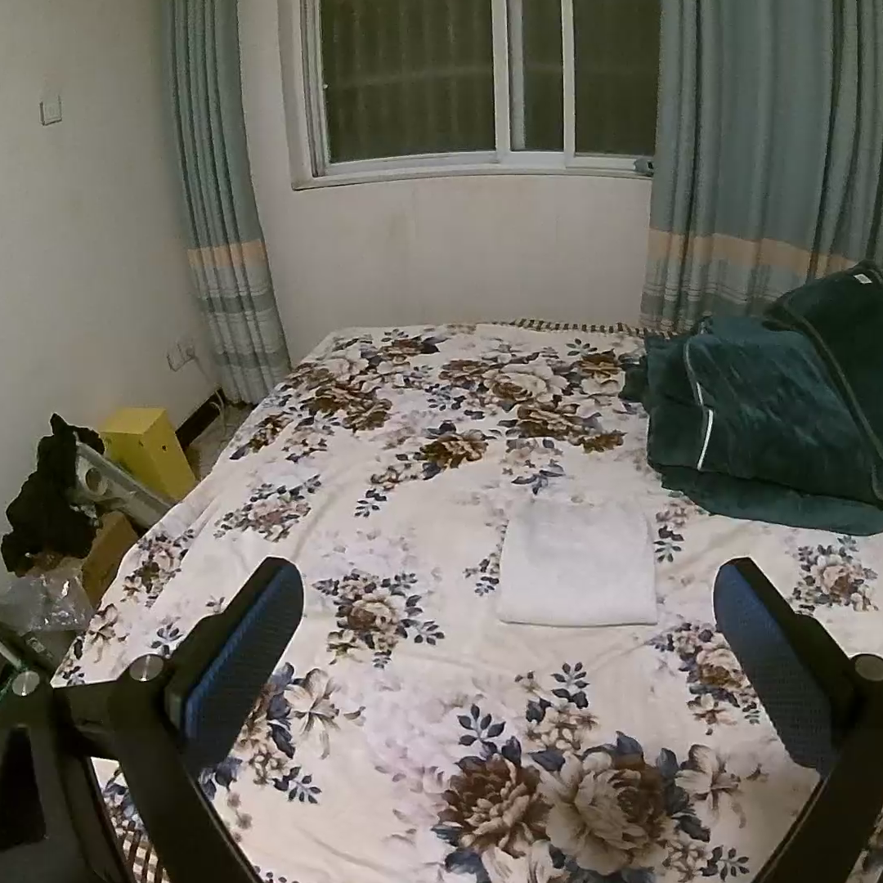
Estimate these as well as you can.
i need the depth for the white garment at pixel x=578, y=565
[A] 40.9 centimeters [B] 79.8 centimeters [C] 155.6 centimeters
B
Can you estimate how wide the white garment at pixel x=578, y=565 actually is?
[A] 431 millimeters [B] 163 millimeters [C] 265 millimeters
C
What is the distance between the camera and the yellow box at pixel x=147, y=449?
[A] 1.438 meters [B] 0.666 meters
A
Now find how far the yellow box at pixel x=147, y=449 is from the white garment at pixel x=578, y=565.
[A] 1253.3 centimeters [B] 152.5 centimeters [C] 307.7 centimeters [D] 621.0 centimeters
B
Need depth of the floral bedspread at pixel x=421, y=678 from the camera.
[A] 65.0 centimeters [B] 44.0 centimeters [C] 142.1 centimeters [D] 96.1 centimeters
A
